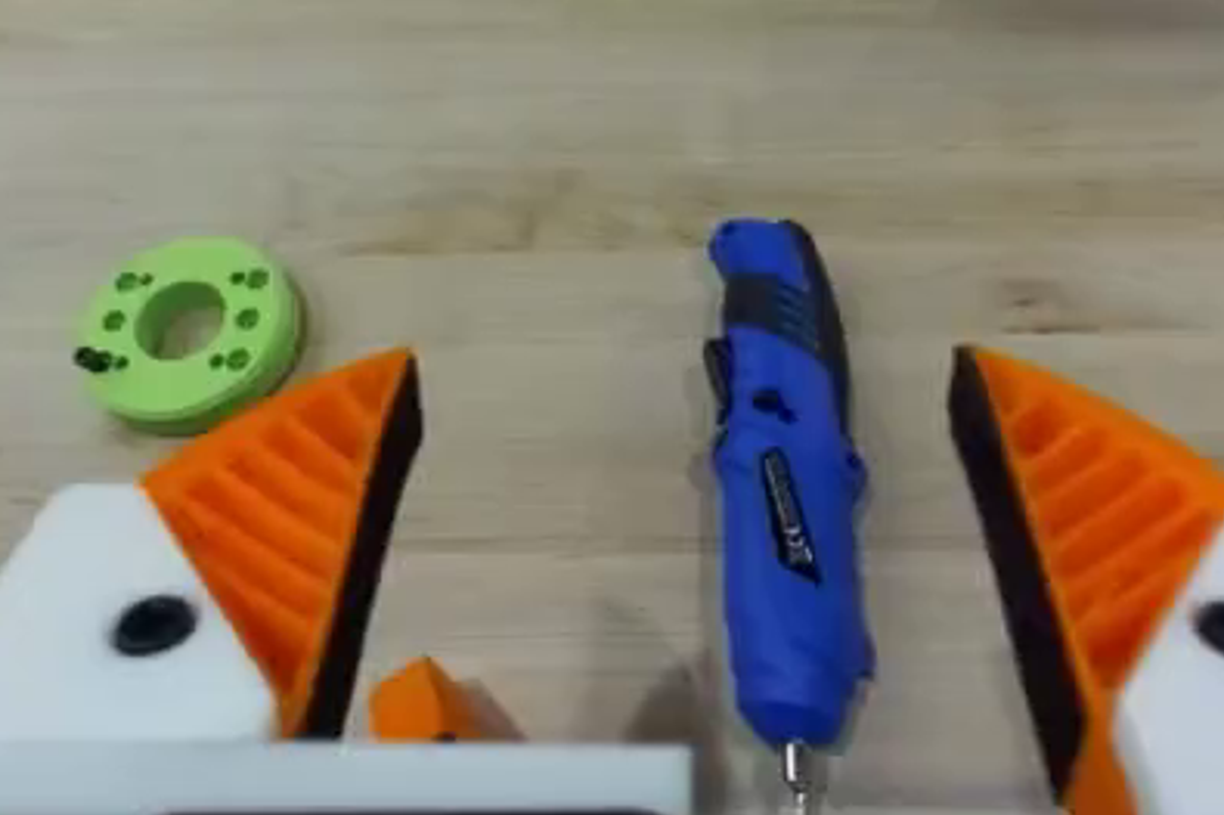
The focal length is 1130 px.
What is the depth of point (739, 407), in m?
0.420
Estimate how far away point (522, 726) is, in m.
0.402
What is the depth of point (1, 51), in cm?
58.6
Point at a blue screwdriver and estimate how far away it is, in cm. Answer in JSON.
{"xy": [788, 460], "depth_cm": 40.2}
